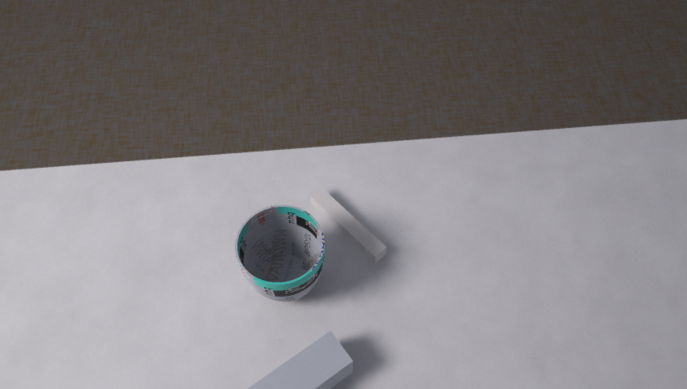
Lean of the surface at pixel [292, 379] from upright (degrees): 90
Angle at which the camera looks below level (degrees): 58
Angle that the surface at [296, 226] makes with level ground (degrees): 83
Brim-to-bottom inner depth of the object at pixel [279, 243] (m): 0.089
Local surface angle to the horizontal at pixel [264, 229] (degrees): 83
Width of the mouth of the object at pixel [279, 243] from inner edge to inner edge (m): 0.092
